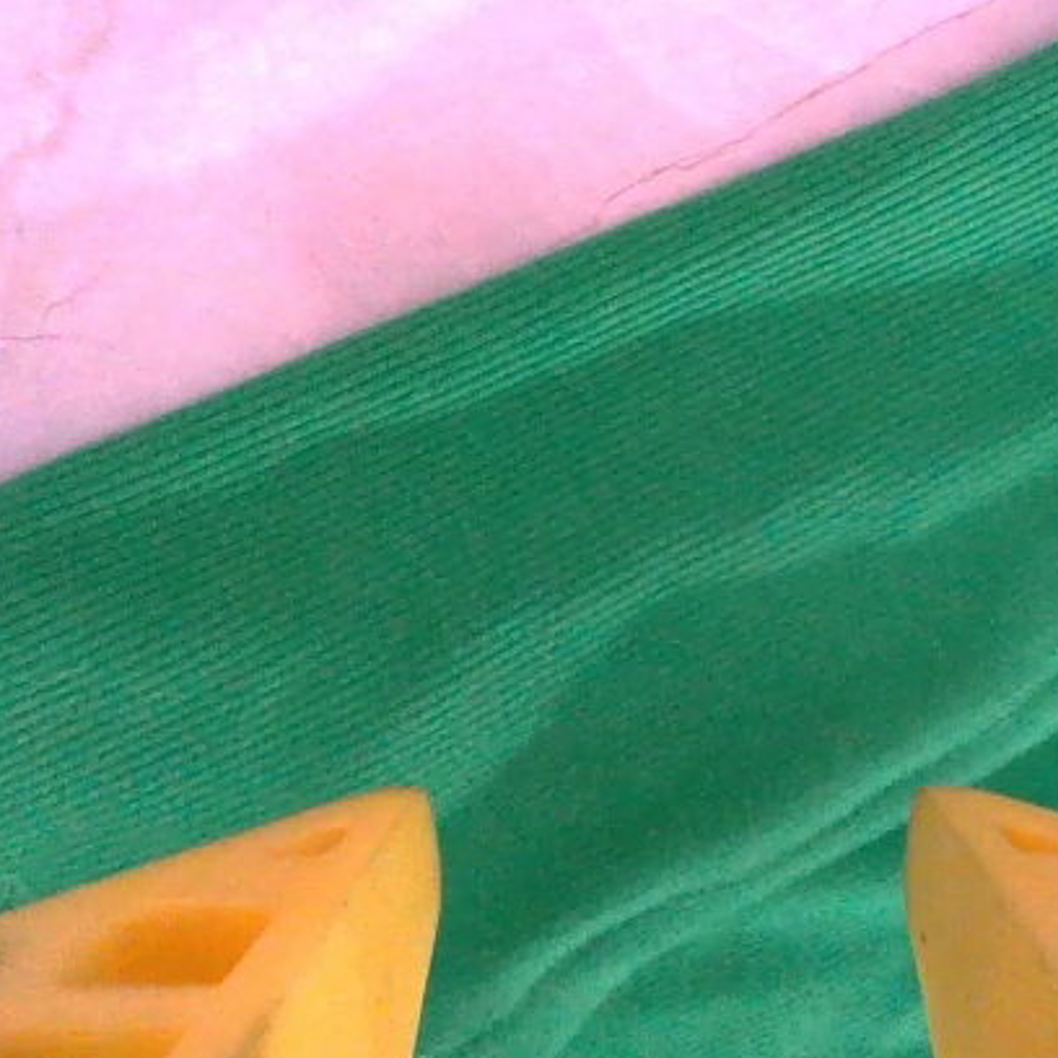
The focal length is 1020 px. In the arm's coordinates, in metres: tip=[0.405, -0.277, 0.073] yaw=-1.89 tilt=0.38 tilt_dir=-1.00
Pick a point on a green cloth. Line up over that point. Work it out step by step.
Green cloth: at (1038, 442)
Going straight down, the gripper lands at: (588, 670)
Error right in the image ≈ 0.067 m
Error up in the image ≈ 0.027 m
Image right, in the arm's axes = (cos(yaw), sin(yaw)) = (cos(-1.89), sin(-1.89)) = (-0.314, -0.949)
Image up, in the arm's axes = (-sin(yaw), cos(yaw)) = (0.949, -0.314)
Move = error right × image right + error up × image up = 0.067 × (-0.314, -0.949) + 0.027 × (0.949, -0.314) = (0.005, -0.072) m
Target = tip + move = (0.405, -0.277) + (0.005, -0.072) = (0.410, -0.349) m
Distance to move = √(0.005² + (-0.072)²) = 0.072 m
Lined up already (within 0.02 m)? 0.072 ≥ 0.02, so no
